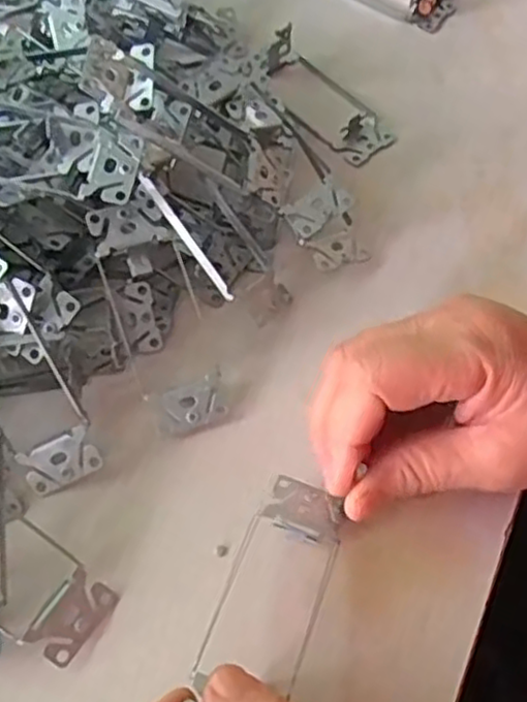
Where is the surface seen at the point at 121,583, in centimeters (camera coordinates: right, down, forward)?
(-5.8, 9.6, 29.9)

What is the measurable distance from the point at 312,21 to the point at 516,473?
0.322 m

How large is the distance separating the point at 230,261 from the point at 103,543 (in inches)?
5.77

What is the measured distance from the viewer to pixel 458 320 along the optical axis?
0.261 meters

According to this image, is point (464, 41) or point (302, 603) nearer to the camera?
point (302, 603)

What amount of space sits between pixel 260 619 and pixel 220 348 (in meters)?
0.126

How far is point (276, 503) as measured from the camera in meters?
0.298

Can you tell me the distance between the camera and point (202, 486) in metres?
0.315

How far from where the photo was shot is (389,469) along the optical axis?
27.1cm

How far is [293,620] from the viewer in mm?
290

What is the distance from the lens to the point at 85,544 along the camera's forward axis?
1.004 ft

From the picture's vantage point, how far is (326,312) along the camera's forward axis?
0.354 m

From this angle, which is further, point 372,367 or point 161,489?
point 161,489

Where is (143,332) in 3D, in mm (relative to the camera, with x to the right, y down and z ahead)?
(-56, -8, 347)

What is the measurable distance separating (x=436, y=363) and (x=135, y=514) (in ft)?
0.476

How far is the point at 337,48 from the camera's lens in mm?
446

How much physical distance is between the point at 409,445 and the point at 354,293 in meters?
0.108

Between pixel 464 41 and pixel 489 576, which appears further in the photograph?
pixel 464 41

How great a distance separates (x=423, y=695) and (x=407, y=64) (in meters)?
0.357

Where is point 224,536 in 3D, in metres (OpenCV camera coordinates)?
(-0.016, 0.078, 0.306)

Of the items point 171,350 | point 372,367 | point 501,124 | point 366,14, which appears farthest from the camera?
point 366,14

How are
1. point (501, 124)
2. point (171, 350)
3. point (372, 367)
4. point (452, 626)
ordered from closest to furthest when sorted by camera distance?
point (372, 367) → point (452, 626) → point (171, 350) → point (501, 124)

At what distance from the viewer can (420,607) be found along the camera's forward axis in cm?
29.1
